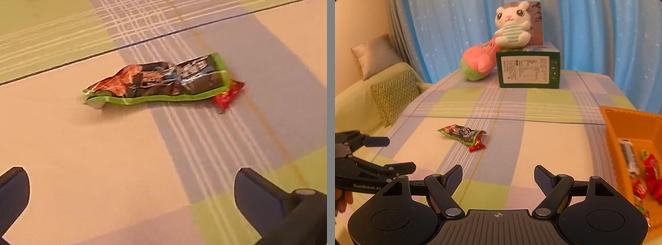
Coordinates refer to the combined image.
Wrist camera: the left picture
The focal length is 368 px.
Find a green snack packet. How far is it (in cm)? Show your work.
Location: (160, 82)
Endpoints: (153, 62), (159, 101)
Apparent size = sqrt((159 - 153)^2 + (101 - 62)^2) = 39 px
Real size: about 3.0 cm
Distance = focal length * real size / apparent size = 368 * 3.0 / 39 = 28.3 cm
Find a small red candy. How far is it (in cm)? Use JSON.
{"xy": [227, 92], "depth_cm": 27.0}
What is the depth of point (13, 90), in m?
0.314
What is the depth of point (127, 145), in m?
0.258
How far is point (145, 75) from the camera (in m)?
0.273
